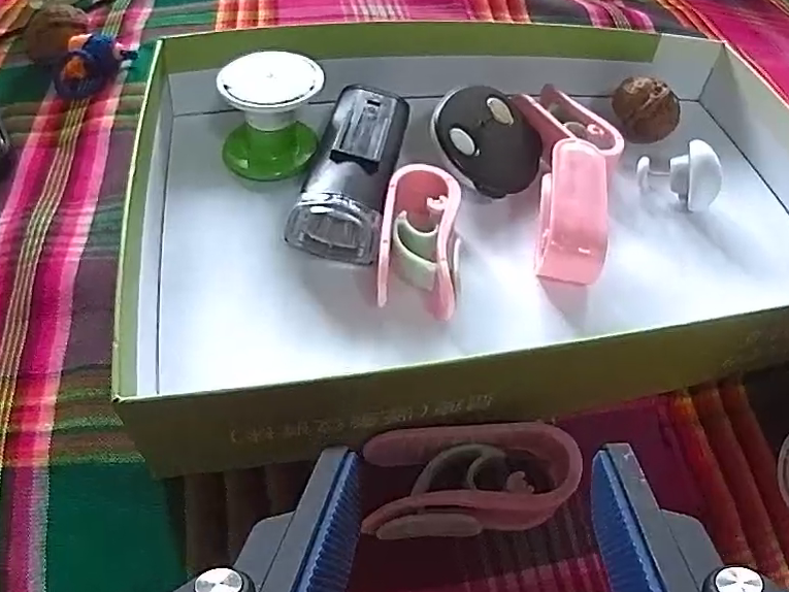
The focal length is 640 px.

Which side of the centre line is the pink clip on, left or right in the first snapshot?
Right

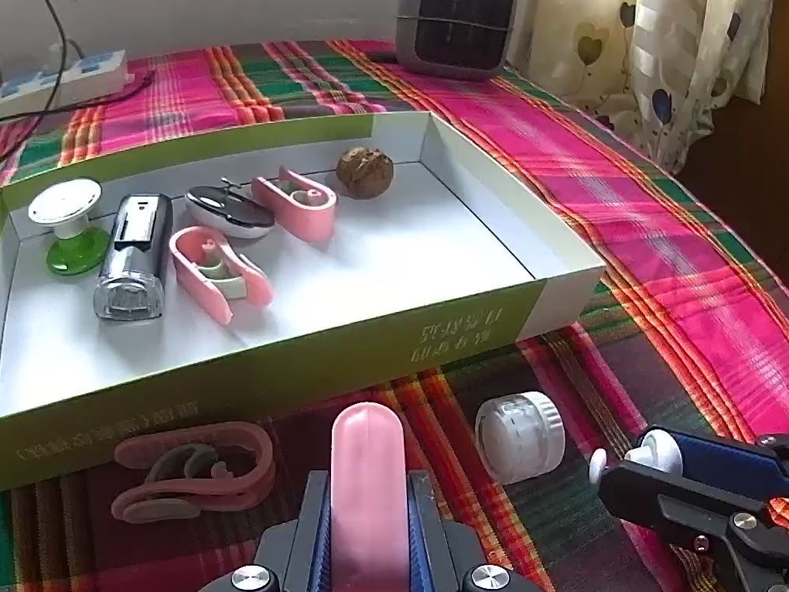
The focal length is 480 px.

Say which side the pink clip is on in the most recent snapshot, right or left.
Left

